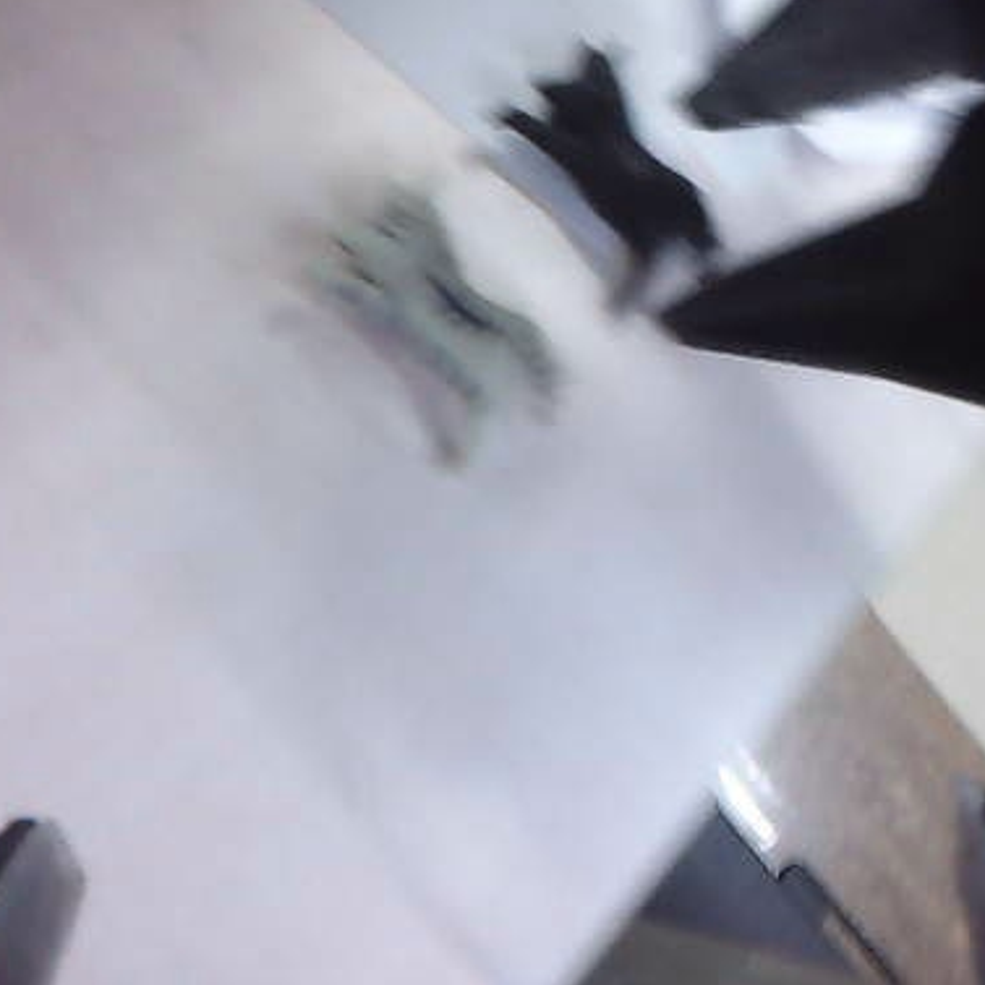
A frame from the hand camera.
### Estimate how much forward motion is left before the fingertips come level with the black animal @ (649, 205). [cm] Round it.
19 cm

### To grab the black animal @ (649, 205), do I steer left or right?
right

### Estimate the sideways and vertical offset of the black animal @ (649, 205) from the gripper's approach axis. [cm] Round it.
right by 2 cm and down by 2 cm

